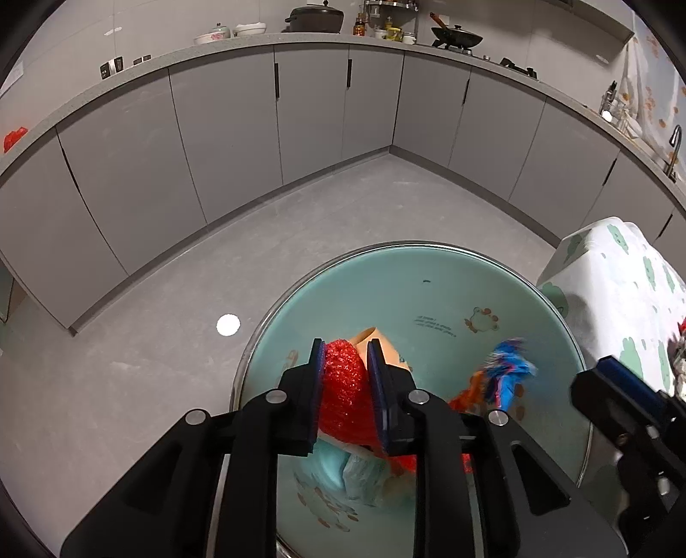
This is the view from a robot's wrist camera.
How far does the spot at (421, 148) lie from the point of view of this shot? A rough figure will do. Approx. 1422 millimeters.
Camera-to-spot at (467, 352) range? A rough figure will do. Approx. 229 millimeters.
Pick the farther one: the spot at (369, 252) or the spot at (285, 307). The spot at (369, 252).
